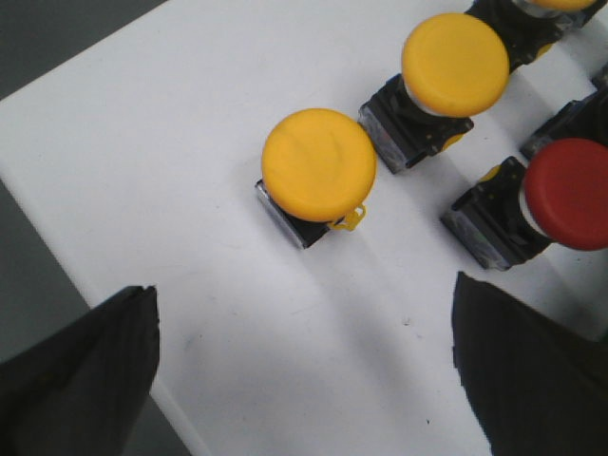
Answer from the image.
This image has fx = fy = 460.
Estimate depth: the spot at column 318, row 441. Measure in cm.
20.2
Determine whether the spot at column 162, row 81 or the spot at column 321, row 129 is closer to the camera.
spot at column 321, row 129
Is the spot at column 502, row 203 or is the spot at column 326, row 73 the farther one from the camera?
spot at column 326, row 73
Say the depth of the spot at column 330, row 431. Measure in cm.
20.3
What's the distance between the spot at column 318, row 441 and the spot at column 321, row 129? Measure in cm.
13.5
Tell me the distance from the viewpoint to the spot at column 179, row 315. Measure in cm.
20.8
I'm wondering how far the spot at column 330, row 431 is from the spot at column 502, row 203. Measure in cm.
12.1
